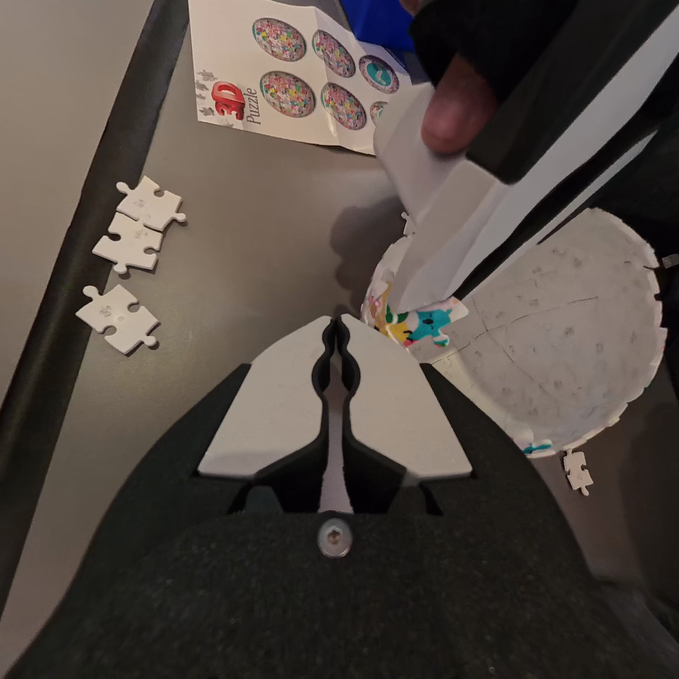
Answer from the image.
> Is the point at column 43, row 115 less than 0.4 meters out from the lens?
yes
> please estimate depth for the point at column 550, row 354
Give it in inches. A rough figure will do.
about 6 inches
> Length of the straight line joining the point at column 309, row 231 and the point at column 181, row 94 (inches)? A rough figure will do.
about 5 inches
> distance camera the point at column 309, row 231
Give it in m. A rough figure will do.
about 0.21 meters
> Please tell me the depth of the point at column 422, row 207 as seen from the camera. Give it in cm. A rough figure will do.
about 9 centimeters
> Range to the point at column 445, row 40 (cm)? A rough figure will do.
about 7 centimeters
